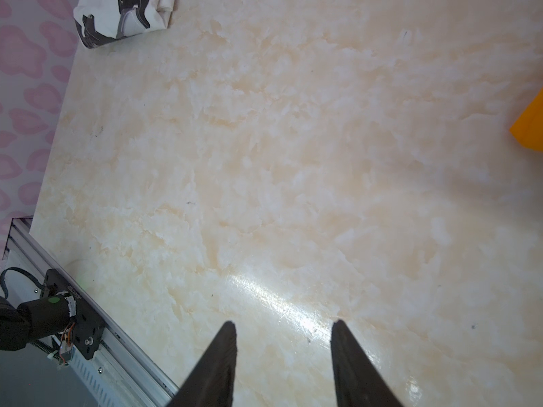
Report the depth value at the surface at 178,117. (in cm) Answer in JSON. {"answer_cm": 36.5}
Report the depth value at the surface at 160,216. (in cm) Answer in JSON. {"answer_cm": 36.9}
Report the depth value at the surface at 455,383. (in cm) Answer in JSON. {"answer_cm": 19.6}
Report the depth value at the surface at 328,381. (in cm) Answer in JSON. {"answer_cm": 24.3}
